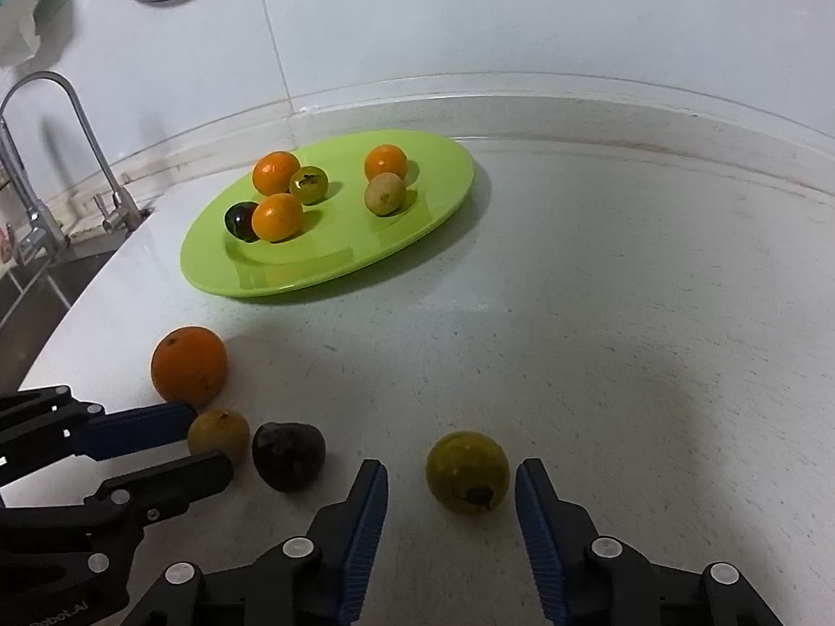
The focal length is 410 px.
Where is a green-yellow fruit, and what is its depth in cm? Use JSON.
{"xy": [465, 472], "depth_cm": 11.9}
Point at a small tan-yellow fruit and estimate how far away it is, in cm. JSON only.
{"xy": [221, 428], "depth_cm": 14.2}
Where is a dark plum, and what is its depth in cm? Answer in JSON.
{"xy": [289, 448], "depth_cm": 13.3}
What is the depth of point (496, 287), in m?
0.204
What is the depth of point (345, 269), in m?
0.195
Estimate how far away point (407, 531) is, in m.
0.133
